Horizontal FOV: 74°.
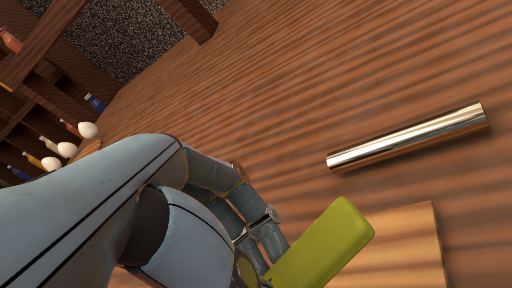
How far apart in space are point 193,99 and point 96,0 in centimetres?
239.6

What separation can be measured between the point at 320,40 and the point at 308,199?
1.199 ft

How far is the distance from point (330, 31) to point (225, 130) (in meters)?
0.282

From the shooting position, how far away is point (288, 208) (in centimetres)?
43.0

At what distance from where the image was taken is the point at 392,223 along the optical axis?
0.313m

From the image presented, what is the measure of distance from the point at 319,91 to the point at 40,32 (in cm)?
134.6

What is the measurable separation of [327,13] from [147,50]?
268.7 cm

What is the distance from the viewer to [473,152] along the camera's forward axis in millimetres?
312

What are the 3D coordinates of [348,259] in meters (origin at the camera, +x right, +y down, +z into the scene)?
(0.045, 0.057, 0.166)

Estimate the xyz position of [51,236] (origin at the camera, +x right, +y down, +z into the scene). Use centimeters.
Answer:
(-3.9, 1.8, 6.5)

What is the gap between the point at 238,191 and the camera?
0.200 metres

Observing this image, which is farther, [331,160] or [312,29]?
[312,29]

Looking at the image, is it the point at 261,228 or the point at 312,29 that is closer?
the point at 261,228

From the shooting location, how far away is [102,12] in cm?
286.4

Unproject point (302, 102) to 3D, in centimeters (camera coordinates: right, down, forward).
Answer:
(7.7, -6.9, 56.2)

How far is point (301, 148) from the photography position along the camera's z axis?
1.601 ft

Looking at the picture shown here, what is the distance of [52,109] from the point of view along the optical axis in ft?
5.820

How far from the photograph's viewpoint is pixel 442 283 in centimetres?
25.6

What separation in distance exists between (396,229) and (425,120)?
11.2 cm

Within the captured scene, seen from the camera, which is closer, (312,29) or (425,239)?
(425,239)

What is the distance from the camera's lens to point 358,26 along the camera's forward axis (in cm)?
59.2

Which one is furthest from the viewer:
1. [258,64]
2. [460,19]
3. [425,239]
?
[258,64]

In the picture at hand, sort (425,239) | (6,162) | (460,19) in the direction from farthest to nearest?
1. (6,162)
2. (460,19)
3. (425,239)
